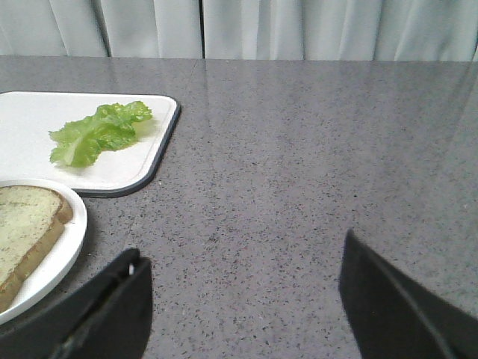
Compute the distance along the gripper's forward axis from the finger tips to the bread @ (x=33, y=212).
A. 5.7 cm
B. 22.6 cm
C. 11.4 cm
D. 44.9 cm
B
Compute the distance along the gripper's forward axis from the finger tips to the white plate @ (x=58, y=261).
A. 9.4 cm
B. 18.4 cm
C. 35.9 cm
B
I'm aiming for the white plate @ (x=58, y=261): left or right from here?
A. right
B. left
B
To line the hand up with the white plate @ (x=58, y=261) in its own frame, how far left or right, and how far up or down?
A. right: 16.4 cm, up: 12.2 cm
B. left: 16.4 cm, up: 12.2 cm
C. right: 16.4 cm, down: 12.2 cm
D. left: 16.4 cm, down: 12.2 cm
D
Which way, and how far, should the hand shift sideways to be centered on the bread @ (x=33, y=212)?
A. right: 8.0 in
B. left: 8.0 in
B
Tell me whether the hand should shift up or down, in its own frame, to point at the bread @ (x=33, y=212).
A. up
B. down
B
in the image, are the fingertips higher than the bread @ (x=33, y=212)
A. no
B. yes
A
